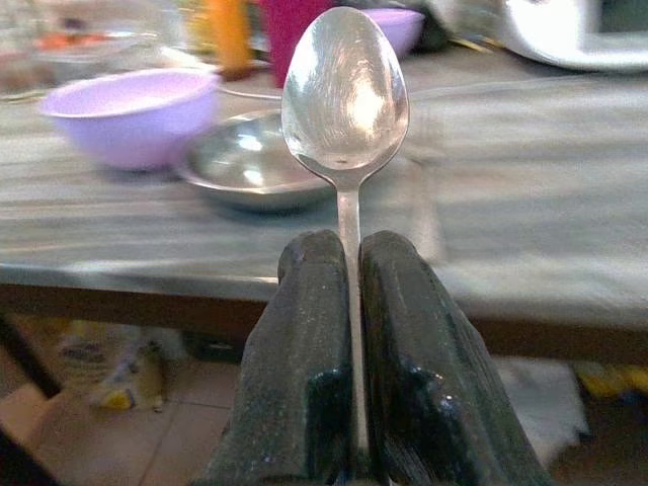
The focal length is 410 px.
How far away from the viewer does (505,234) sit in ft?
0.826

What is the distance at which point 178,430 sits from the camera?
0.934 m

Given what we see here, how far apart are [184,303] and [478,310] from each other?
167 millimetres

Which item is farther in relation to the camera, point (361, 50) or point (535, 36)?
point (535, 36)

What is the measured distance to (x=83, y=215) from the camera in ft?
1.051

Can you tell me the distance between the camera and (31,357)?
0.943 metres

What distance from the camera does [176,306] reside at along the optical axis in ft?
0.819

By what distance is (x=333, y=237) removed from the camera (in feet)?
0.333

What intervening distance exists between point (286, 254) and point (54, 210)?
31.2 cm

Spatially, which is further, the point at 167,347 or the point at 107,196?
the point at 167,347

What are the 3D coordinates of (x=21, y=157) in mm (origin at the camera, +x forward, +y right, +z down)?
(449, -330, -86)

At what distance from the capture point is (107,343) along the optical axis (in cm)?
88.0

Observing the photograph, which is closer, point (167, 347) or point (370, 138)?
point (370, 138)

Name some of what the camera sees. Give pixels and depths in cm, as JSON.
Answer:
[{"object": "silver spoon", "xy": [346, 93], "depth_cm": 12.4}]

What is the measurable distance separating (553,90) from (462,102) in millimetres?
118

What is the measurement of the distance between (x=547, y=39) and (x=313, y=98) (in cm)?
49.1

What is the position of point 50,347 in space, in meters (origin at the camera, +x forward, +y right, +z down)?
(0.947, -0.633, 0.260)

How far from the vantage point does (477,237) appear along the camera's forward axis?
25.1 cm
